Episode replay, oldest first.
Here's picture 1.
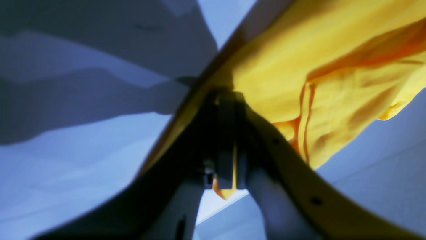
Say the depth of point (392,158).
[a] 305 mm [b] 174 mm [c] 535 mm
c
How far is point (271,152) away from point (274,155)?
2 mm.
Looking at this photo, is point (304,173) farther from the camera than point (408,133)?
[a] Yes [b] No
b
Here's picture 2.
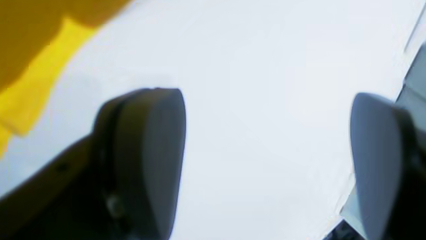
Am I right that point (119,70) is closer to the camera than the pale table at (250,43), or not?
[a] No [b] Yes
b
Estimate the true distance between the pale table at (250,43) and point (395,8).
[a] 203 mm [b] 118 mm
a
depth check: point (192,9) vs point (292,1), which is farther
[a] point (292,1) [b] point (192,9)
a
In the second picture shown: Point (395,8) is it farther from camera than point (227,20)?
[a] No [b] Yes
b
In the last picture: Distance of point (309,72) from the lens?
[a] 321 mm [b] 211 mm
a
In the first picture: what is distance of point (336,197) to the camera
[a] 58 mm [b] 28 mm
a
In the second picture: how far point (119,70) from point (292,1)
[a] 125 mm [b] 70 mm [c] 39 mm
a
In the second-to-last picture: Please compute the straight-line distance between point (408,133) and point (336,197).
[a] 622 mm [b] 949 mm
a
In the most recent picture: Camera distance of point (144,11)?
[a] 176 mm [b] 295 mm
a
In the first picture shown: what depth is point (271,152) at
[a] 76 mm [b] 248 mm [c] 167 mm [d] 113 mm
a
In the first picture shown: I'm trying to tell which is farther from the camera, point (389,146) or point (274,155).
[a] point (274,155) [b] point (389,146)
b
